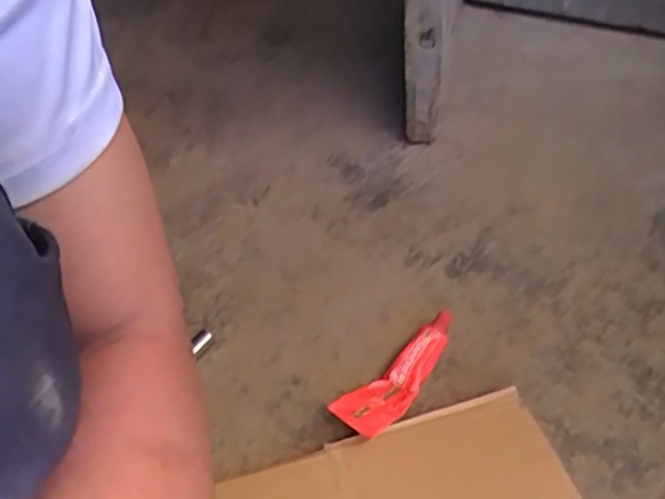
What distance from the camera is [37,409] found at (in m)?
0.195

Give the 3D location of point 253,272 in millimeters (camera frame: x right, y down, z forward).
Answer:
(-78, 23, 700)

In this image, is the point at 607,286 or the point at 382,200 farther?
the point at 382,200

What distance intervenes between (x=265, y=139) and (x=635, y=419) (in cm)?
56.5

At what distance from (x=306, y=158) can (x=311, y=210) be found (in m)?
0.111

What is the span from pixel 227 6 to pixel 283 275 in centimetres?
71.0

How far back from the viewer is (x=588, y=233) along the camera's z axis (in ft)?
2.424

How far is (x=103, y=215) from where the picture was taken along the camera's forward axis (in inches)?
11.30

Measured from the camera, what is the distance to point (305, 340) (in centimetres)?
62.9

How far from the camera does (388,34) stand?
1.031m

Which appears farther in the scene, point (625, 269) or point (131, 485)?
point (625, 269)

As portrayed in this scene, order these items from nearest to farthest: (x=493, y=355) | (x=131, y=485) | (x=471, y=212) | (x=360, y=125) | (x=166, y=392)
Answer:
(x=131, y=485)
(x=166, y=392)
(x=493, y=355)
(x=471, y=212)
(x=360, y=125)

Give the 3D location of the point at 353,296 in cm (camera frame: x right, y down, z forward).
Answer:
(2.0, 4.5, 66.9)

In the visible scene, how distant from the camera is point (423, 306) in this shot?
0.664 metres

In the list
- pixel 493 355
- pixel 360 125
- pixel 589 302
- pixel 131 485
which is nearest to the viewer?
pixel 131 485

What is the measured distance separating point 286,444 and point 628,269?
0.370 meters

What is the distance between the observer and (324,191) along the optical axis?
80.5 centimetres

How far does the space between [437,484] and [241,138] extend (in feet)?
1.899

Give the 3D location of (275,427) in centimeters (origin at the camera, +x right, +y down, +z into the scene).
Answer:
(-4.5, 14.2, 56.0)

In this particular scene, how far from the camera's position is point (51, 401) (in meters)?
0.201

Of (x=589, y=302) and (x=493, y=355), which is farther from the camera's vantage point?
(x=589, y=302)

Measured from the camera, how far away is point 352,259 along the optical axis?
0.715 metres

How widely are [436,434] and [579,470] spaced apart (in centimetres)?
10.9
